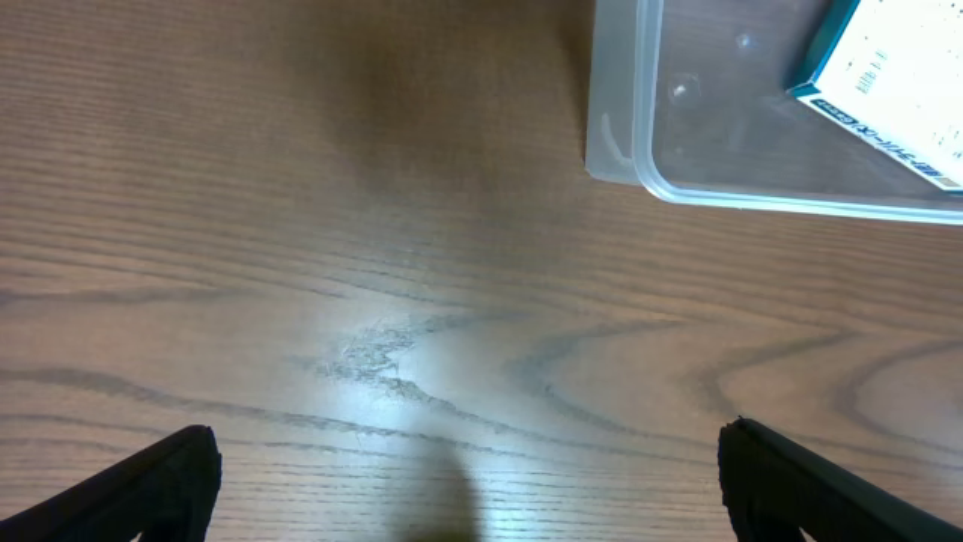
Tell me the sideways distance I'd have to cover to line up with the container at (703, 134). 4.8 inches to the right.
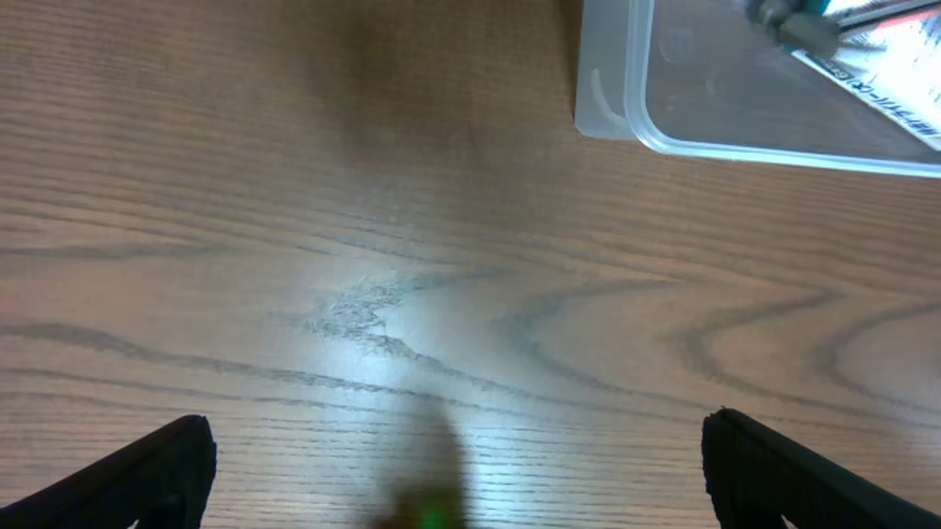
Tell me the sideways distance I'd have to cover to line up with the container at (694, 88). 4.8 inches to the right.
